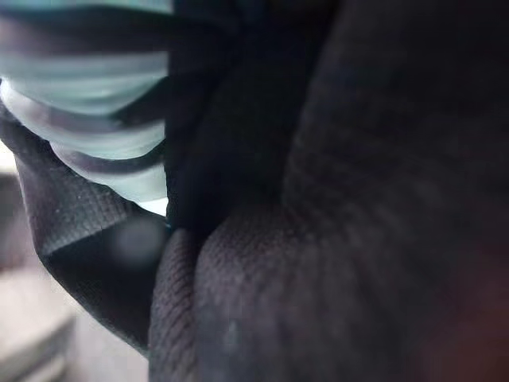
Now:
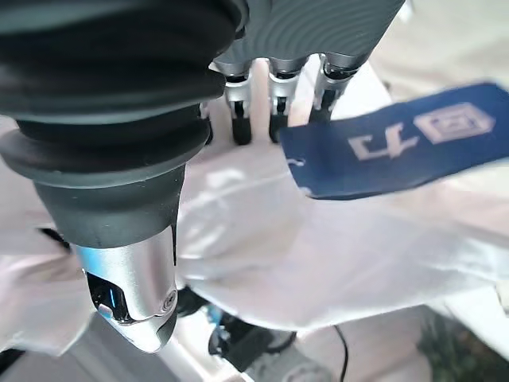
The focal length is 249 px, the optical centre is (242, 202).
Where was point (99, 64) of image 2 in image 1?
moved
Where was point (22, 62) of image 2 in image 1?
moved
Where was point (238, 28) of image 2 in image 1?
moved
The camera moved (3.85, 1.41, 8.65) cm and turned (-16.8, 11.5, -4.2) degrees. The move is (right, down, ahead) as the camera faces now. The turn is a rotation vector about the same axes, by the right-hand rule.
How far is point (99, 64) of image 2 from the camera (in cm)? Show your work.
Match in image 1: it moved, so can't triangulate
Depth ≈ 4.2 cm
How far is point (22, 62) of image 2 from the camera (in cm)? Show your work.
Match in image 1: it moved, so can't triangulate
Depth ≈ 3.9 cm
